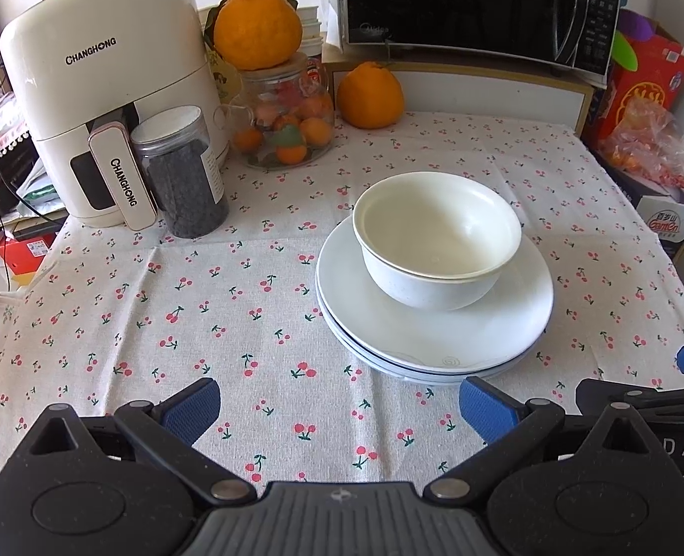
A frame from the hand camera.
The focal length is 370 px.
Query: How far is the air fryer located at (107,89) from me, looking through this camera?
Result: Approximately 0.271 meters
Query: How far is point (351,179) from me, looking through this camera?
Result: Approximately 0.413 meters
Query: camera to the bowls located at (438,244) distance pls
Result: Approximately 0.276 meters
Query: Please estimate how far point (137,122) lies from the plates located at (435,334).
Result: Approximately 0.336 meters
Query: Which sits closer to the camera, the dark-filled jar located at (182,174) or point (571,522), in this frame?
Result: Point (571,522)
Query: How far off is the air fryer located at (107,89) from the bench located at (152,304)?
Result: Approximately 0.216 meters
